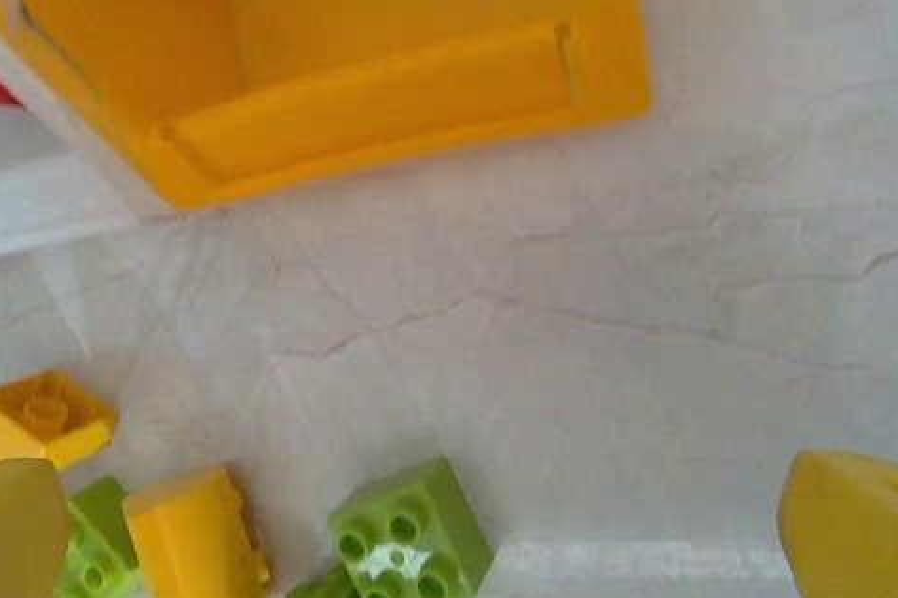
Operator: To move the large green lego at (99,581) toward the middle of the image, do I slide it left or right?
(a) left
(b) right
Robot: (b) right
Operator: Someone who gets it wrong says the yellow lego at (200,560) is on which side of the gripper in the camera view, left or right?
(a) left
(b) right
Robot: (b) right
